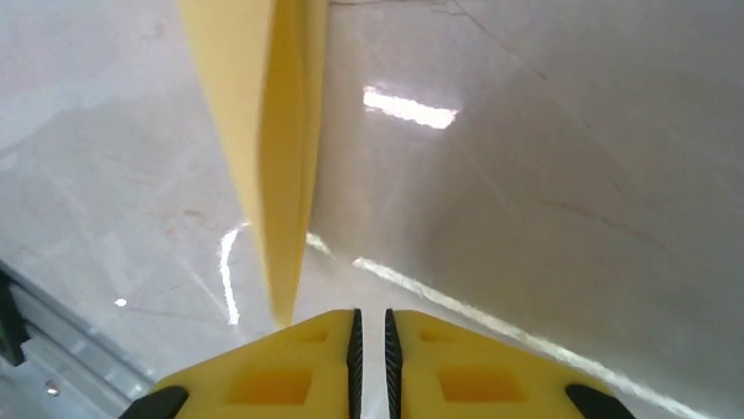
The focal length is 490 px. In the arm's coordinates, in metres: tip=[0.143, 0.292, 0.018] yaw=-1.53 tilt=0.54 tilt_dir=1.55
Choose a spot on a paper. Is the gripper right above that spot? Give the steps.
Paper: pixel (254, 37)
Spot straight below the gripper: (405, 292)
Offset right in the image ≈ -0.033 m
Offset up in the image ≈ 0.051 m
Image right, in the arm's axes = (cos(yaw), sin(yaw)) = (cos(-1.53), sin(-1.53)) = (0.041, -0.999)
Image up, in the arm's axes = (-sin(yaw), cos(yaw)) = (0.999, 0.041)
Move = offset right × image right + offset up × image up = -0.033 × (0.041, -0.999) + 0.051 × (0.999, 0.041) = (0.050, 0.035) m
Goal = tip + move = (0.143, 0.292) + (0.050, 0.035) = (0.193, 0.327) m
Length of the move = √(0.050² + 0.035²) = 0.061 m
Lined up (within 0.02 m)? 0.061 ≥ 0.02, so no
